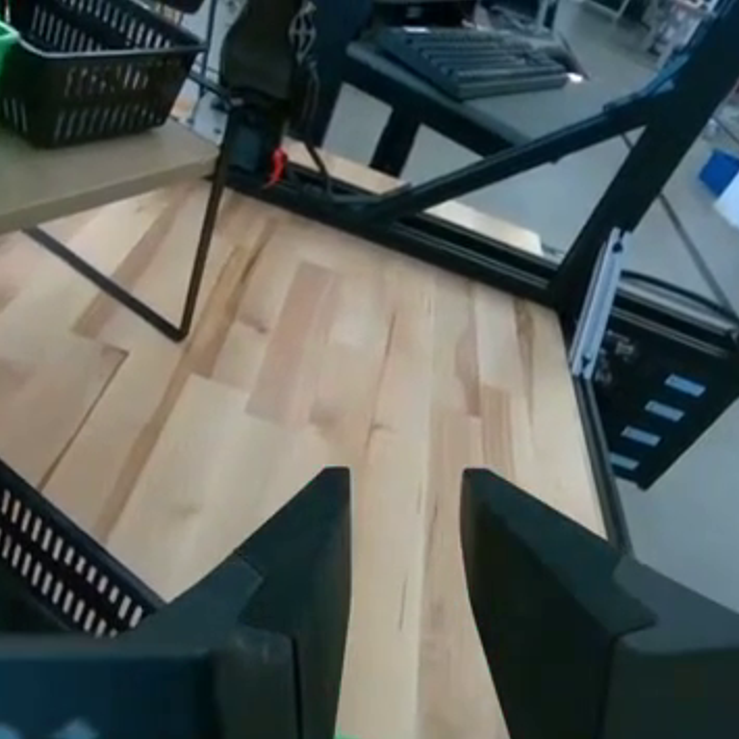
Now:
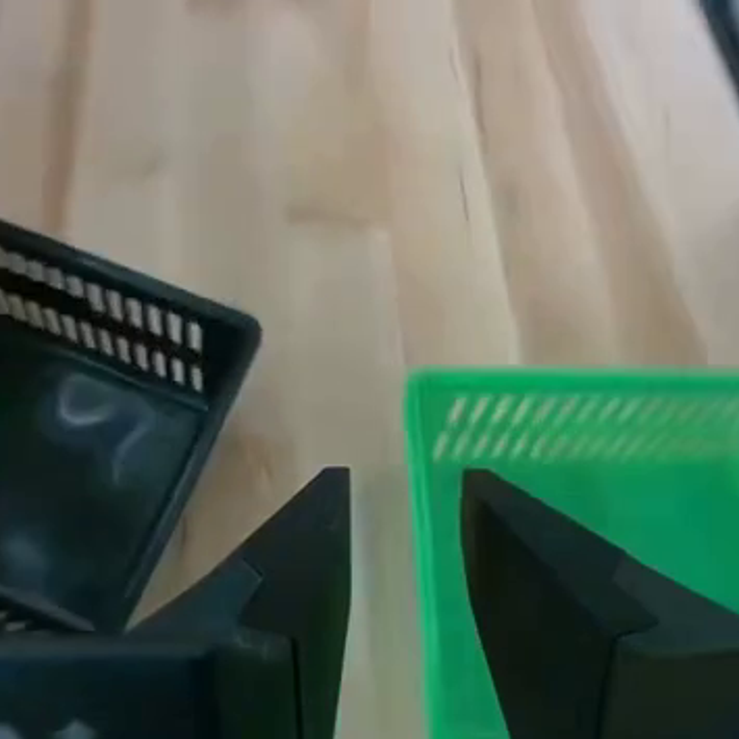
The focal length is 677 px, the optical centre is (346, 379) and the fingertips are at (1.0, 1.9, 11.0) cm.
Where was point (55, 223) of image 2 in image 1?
[103, 536]
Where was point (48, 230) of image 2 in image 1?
[95, 535]
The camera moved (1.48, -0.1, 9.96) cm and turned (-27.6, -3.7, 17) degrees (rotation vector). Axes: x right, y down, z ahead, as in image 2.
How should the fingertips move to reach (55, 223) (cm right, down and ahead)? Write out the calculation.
In image 1: (103, 536)
Lens distortion: small
Without the rotation = (103, 536) rotated by (27.6, 3.7, -17) degrees = (161, 265)
Shift in x = 161 - 55 = 106 px
Pixels from centre = 161 - 346 = -185 px
Depth = (focal length · move right - pixels from centre · move ahead) / shift = (677 · 1.48 - (-185) · 9.96) / 106 = (1001.96 - (-1842.6)) / 106 = 2844.56 / 106 = 26.8 cm
Right of the camera = (x - centre x) · depth / focal length = (55 - 346) · 26.8 / 677 = -11.5 cm
Down from the camera = (y - centre y) · depth / focal length = (223 - 379) · 26.8 / 677 = -6.2 cm
From the fingertips = (right, down, depth) - fingertips = (-11.5, -6.2, 26.8) - (1.0, 1.9, 11.0) = (-12.5, -8.1, 15.8) cm
Is that point where the fingertips would close? no
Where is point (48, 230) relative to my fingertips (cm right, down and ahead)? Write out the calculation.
In image 1: (95, 535)
Lens distortion: small
Without the rotation = (95, 535) rotated by (27.6, 3.7, -17) degrees = (154, 266)
Shift in x = 154 - 48 = 106 px
Pixels from centre = 154 - 346 = -192 px
Depth = (focal length · move right - pixels from centre · move ahead) / shift = (677 · 1.48 - (-192) · 9.96) / 106 = (1001.96 - (-1912.32)) / 106 = 2914.28 / 106 = 27.5 cm
Right of the camera = (x - centre x) · depth / focal length = (48 - 346) · 27.5 / 677 = -12.1 cm
Down from the camera = (y - centre y) · depth / focal length = (230 - 379) · 27.5 / 677 = -6.1 cm
From the fingertips = (right, down, depth) - fingertips = (-12.1, -6.1, 27.5) - (1.0, 1.9, 11.0) = (-13.1, -8.0, 16.5) cm
Is that point where the fingertips would close? no
